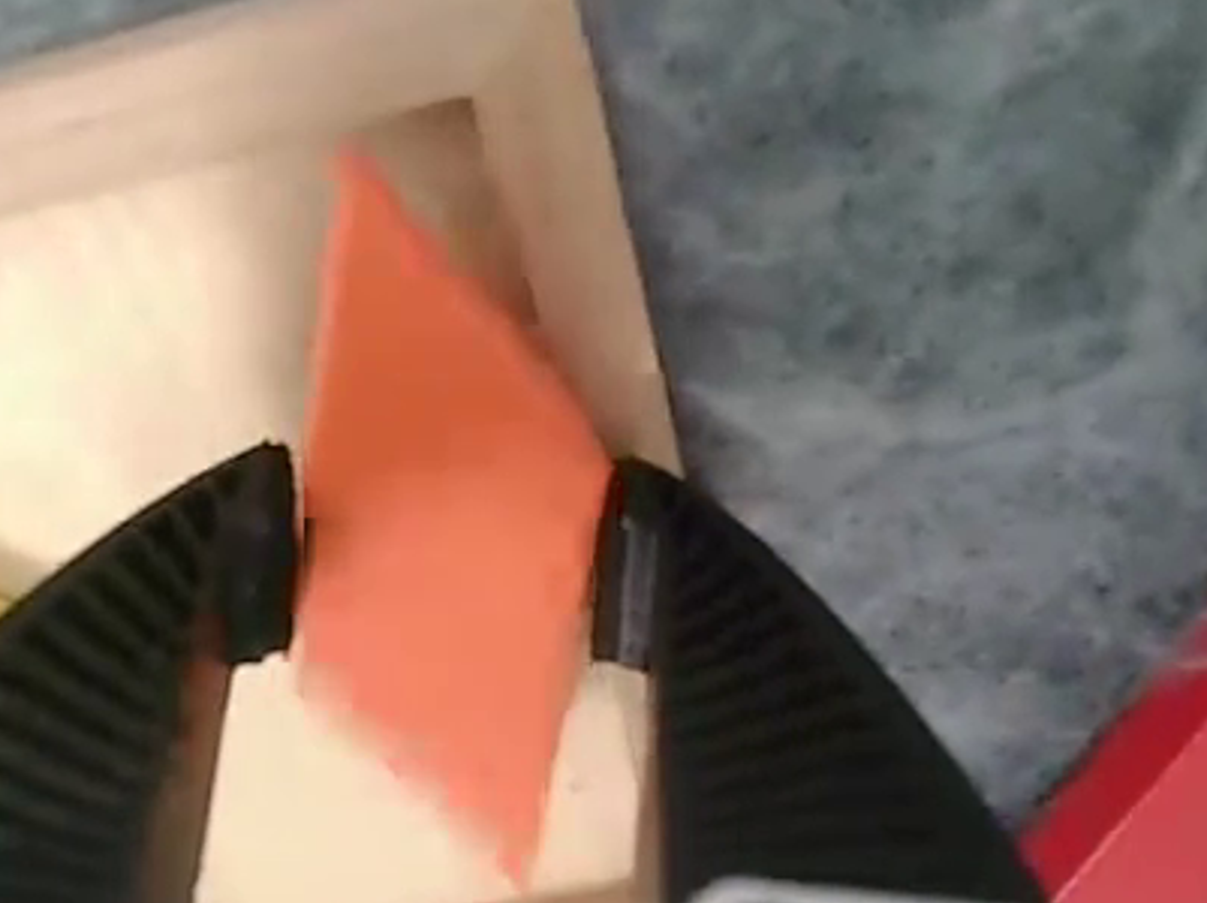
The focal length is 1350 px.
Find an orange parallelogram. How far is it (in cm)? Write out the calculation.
Position in the image: (419, 371)
Edge pixels: (305, 505), (593, 535)
Size in pixels = √((593 − 305)² + (535 − 505)²) = 290 px
Actual size ≈ 2.6 cm
Distance from the camera = focal length × actual size / size in pixels = 1350 × 2.6 / 290 = 12.1 cm
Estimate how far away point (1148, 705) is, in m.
0.141
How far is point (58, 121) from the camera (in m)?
0.108
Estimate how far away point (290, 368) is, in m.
0.125
